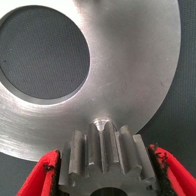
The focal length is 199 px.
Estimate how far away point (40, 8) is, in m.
0.093
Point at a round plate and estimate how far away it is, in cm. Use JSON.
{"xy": [136, 56], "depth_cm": 9.7}
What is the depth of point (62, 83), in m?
0.110
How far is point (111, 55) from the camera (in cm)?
9.7
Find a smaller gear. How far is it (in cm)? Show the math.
Location: (107, 178)
Edges: (60, 172), (155, 172)
Apparent size = 155 - 60 = 95 px
Physical size ≈ 3.6 cm
Distance = focal length · physical size / apparent size = 199 · 3.6 / 95 = 7.5 cm
